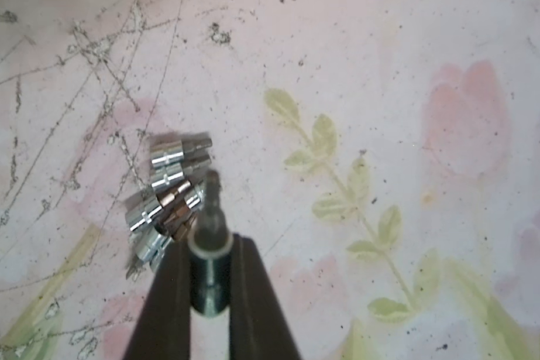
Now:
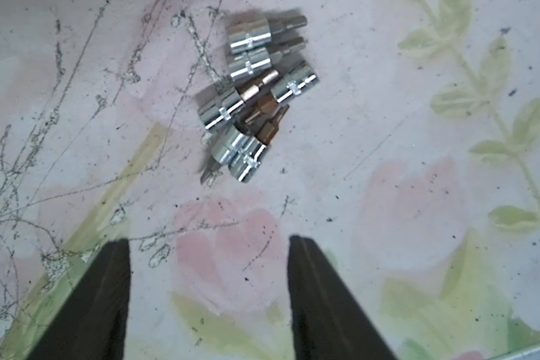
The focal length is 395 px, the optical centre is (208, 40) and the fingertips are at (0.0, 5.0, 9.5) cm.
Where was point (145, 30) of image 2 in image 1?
[86, 146]
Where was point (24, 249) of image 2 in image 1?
out of view
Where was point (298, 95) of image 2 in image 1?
[206, 202]
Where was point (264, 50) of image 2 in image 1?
[178, 165]
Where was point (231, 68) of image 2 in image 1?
[153, 179]
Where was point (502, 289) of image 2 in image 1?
out of view
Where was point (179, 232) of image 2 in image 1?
[107, 326]
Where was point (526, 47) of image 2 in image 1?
[379, 165]
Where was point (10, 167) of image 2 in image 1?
out of view
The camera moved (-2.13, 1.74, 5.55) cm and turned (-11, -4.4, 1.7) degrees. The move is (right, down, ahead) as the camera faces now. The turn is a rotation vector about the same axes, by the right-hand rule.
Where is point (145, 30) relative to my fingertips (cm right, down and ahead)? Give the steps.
Same point in image 1: (86, 146)
Lens distortion: small, but non-square pixels can throw off triangulation
Depth ~ 16.9 cm
Right of the camera = (x - centre x) * depth / focal length = (145 - 208) * 16.9 / 395 = -2.7 cm
Down from the camera = (y - centre y) * depth / focal length = (30 - 40) * 16.9 / 395 = -0.4 cm
From the fingertips = (right, down, depth) - fingertips = (-2.7, -0.4, 16.9) - (0.0, 5.0, 9.5) = (-2.7, -5.4, 7.4) cm
Between the fingers? no
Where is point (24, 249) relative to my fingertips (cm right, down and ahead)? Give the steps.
Same point in image 1: out of view, so can't triangulate
Depth ~ 19.9 cm
Right of the camera ~ -9.3 cm
Down from the camera ~ 9.9 cm
From the fingertips = (right, down, depth) - fingertips = (-9.3, 9.9, 19.9) - (0.0, 5.0, 9.5) = (-9.3, 4.9, 10.4) cm
Between the fingers? no
